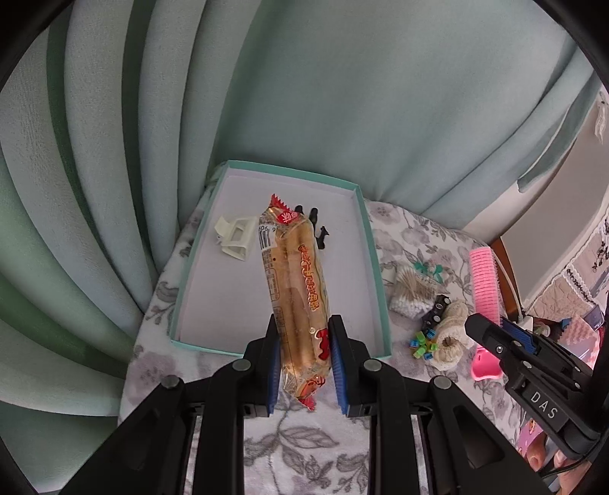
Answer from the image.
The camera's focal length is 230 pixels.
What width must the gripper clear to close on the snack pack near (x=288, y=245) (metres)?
0.026
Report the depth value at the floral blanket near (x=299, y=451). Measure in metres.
0.178
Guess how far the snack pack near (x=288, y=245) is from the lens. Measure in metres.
0.110
